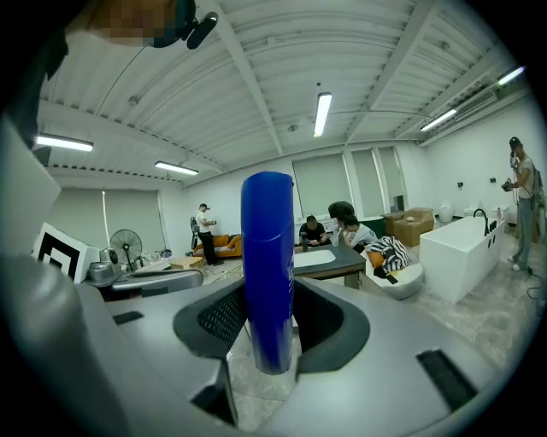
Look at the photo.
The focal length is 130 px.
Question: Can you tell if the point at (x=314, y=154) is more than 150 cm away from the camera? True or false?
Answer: true

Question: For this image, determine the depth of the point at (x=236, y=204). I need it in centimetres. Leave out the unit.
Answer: 406

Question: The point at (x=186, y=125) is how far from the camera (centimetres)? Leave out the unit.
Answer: 168

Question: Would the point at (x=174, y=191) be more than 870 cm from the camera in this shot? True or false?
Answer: false

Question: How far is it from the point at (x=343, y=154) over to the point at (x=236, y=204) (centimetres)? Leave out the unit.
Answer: 362

